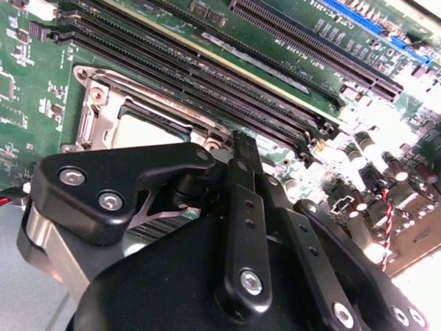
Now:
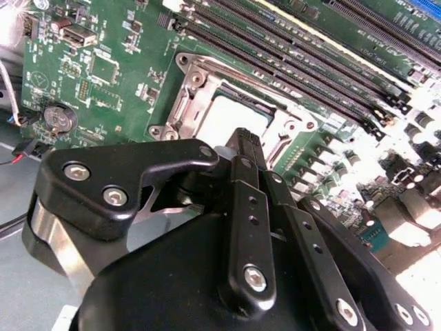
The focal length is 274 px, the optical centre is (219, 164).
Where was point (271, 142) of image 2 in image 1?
hidden
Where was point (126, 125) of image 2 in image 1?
[37, 144]
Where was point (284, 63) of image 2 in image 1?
[192, 78]
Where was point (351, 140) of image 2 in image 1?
[285, 162]
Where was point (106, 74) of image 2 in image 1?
[2, 89]
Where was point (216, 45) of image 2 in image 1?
[112, 57]
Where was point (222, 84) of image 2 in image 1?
[128, 101]
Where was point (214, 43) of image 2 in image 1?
[110, 56]
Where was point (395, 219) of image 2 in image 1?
hidden
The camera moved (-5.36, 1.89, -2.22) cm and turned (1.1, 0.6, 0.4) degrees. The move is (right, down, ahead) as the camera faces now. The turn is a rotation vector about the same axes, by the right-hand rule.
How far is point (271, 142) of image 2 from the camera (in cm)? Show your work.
In image 1: hidden, so can't triangulate
Depth ≈ 18.9 cm
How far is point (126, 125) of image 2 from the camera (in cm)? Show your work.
In image 1: (37, 144)
Lens distortion: small
Corrected for the turn = (37, 144) rotated by (-1.1, -0.6, -0.4) degrees = (33, 150)
Shift in x = 33 - 126 = -93 px
Pixels from centre = 33 - 219 = -186 px
Depth = (focal length × move right - pixels from centre × move ahead) / shift = (274 × (-5.36) - (-186) × (-2.22)) / (-93) = (-1468.64 - 412.92) / (-93) = -1881.56 / (-93) = 20.2 cm
